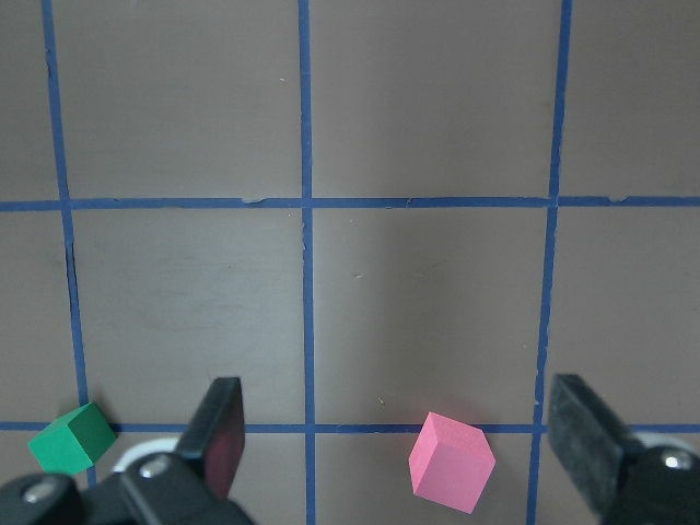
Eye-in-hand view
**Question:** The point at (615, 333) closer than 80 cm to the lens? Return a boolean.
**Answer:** true

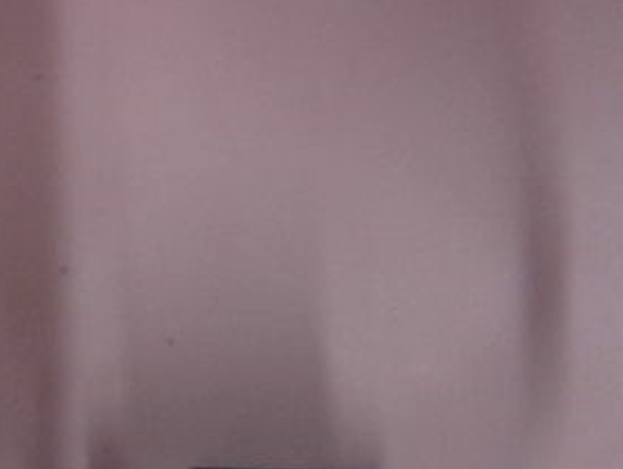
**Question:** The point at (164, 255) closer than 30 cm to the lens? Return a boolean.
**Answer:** true

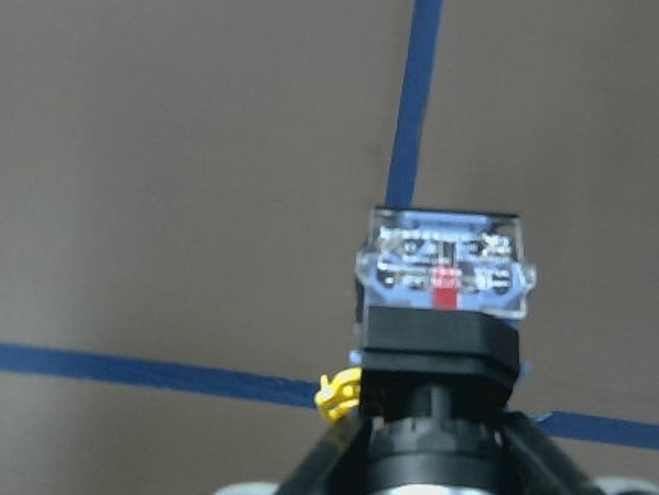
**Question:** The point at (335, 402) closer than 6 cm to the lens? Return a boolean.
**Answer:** false

